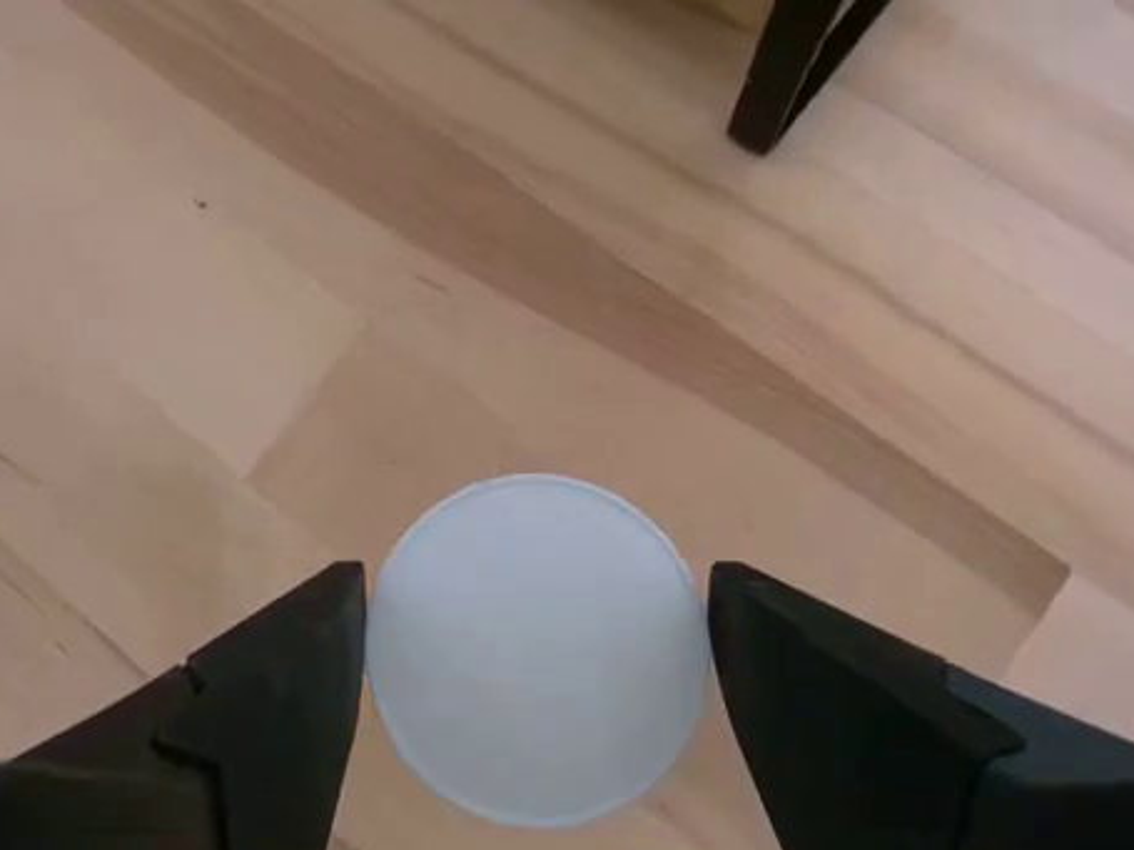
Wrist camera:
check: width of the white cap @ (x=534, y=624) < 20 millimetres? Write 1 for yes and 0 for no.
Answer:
0
